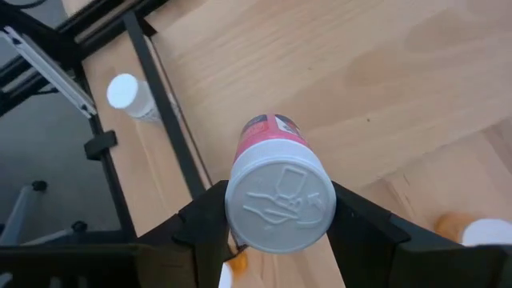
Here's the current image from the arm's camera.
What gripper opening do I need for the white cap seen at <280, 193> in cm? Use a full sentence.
To grasp the white cap seen at <280, 193>, the gripper must open about 3.7 centimetres.

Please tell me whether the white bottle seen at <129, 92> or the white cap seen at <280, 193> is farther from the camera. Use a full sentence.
When the white bottle seen at <129, 92> and the white cap seen at <280, 193> are compared by camera distance, the farther is the white bottle.

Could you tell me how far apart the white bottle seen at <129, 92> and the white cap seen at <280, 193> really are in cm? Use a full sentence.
The segment joining the white bottle seen at <129, 92> and the white cap seen at <280, 193> has a length of 27.4 centimetres.

